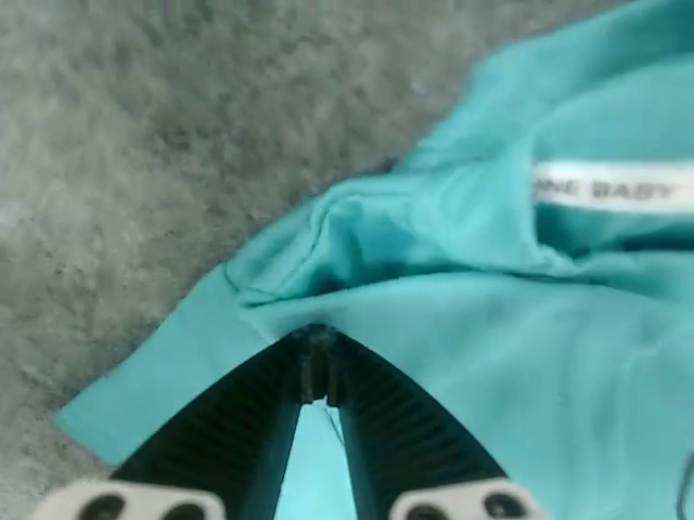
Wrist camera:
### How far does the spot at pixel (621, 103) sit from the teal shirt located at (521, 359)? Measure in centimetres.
6.6 cm

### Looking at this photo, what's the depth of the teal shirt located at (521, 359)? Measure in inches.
5.1 in

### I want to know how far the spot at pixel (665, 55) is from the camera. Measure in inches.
3.8 in

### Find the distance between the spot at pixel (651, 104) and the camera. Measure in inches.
3.9 in

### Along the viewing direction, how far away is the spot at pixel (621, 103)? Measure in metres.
0.098 m

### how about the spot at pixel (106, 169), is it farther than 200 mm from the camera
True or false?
False

